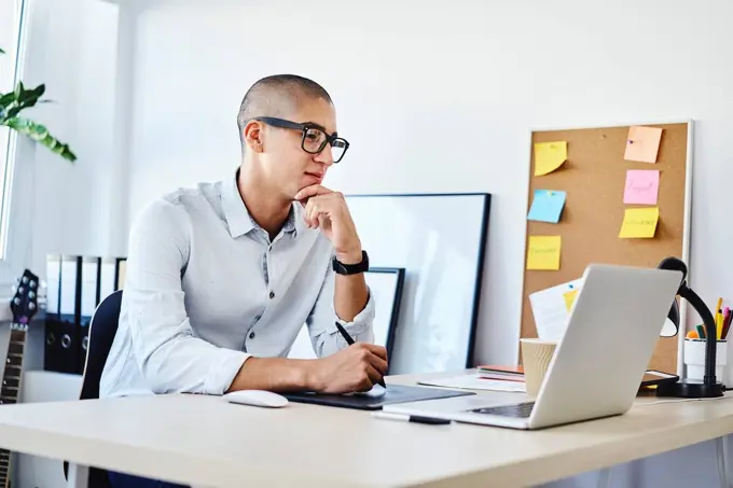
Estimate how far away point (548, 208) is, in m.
2.486
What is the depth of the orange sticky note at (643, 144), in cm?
235.9
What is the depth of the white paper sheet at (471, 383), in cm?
186.5
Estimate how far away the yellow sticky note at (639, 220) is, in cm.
234.6
